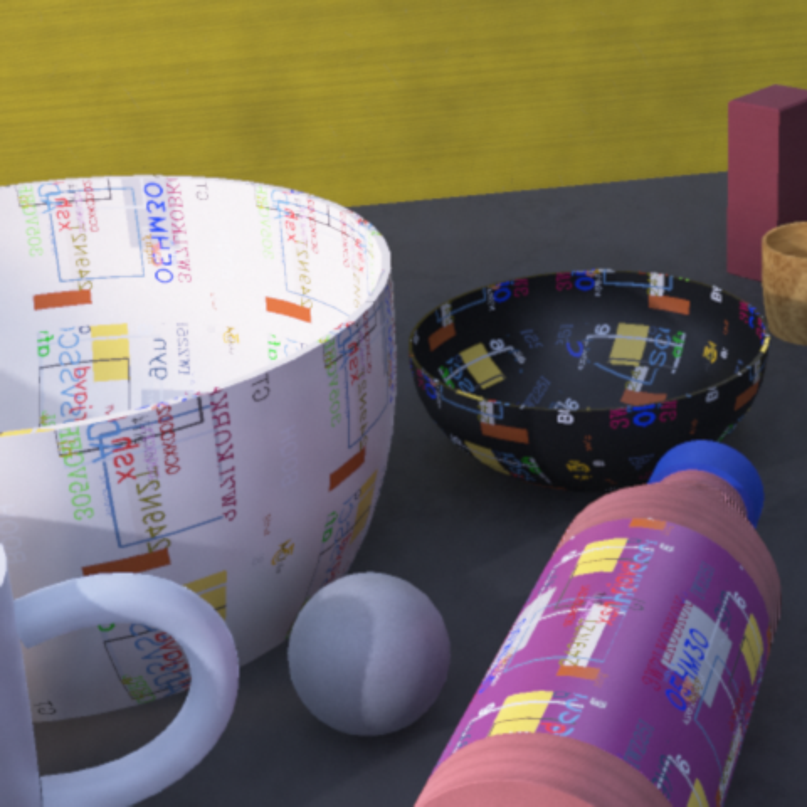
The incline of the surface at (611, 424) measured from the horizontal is 86°.
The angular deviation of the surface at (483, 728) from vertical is 59°.
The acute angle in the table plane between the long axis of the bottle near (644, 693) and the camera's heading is 22°.
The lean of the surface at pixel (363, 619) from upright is 57°.
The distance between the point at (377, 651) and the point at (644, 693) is 8cm.
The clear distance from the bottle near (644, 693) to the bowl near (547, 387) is 2cm.
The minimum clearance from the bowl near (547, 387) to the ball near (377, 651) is 8cm.
